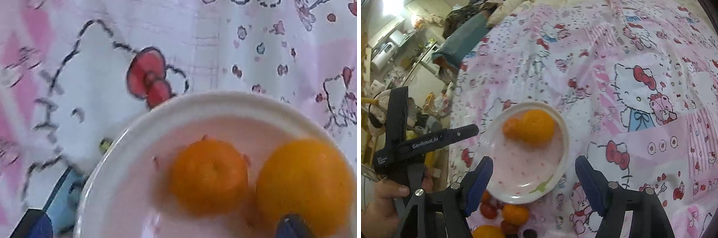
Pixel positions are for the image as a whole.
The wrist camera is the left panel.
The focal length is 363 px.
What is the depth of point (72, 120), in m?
0.205
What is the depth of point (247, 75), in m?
0.253
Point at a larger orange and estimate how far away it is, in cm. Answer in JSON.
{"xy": [305, 187], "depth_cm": 19.0}
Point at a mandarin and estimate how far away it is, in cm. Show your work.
Location: (208, 175)
Opposite edges: (207, 136), (207, 216)
Size in pixels = 216 - 136 = 80 px
Physical size ≈ 4.5 cm
Distance from the camera = focal length × physical size / size in pixels = 363 × 4.5 / 80 = 20.4 cm
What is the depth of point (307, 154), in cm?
19.7
